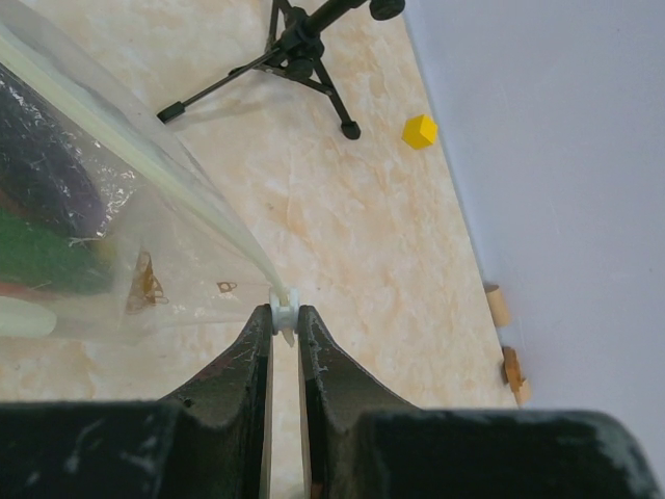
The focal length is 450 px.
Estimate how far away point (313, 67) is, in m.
0.350
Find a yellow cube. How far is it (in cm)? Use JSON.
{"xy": [419, 131], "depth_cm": 48.5}
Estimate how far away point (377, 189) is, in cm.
47.0
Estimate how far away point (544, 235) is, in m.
0.524
